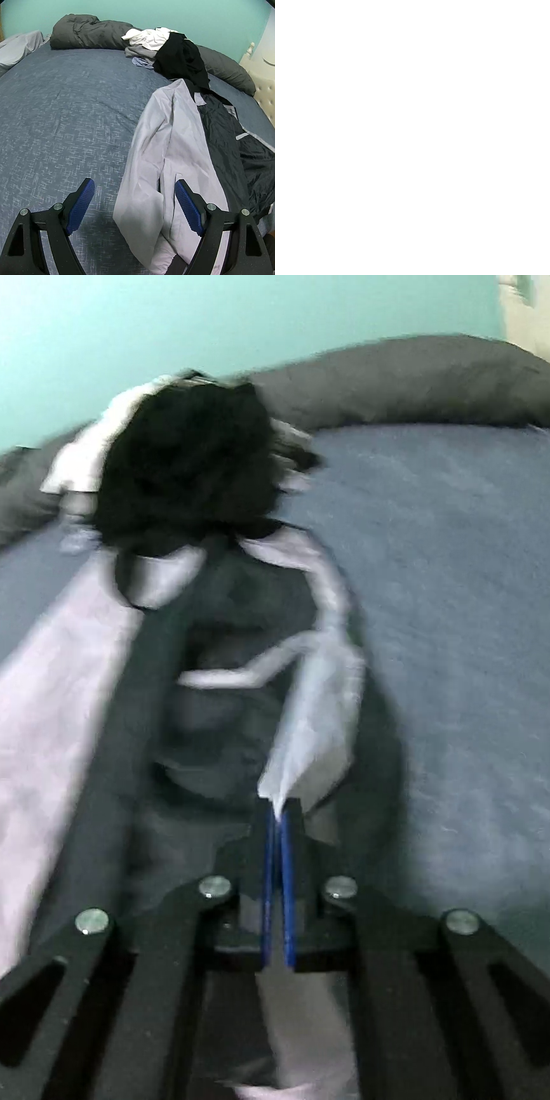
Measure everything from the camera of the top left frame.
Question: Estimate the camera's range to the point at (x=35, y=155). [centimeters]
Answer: Maybe 22.7 cm.

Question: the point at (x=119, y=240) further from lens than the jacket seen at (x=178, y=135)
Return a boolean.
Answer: false

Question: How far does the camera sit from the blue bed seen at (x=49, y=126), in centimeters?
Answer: 27.9 cm from the camera.

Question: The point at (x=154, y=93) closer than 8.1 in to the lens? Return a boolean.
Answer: false

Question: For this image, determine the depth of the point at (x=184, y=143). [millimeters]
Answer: Roughly 293 mm.

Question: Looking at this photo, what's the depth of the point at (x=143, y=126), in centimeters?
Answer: Its depth is about 27.7 cm.

